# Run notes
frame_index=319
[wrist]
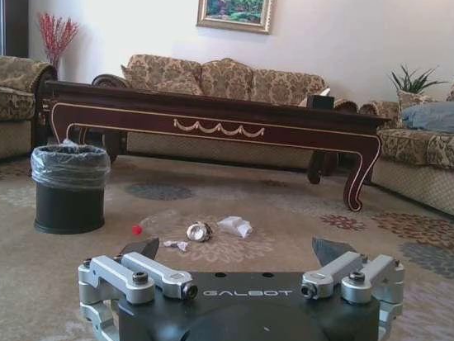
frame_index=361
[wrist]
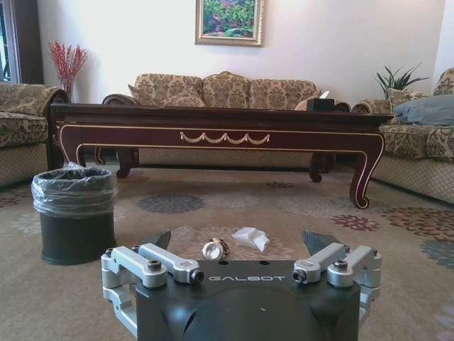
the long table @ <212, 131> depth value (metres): 1.4
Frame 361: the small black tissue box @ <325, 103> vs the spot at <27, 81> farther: spot at <27, 81>
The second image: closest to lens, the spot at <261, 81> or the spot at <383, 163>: spot at <383, 163>
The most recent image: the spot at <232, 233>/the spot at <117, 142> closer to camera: spot at <232, 233>
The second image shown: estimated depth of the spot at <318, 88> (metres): 3.4
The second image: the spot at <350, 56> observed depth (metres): 3.4
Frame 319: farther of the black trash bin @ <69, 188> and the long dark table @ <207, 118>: long dark table
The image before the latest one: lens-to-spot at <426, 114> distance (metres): 2.1
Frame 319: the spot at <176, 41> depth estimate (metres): 3.5
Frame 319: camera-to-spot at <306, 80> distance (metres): 3.3
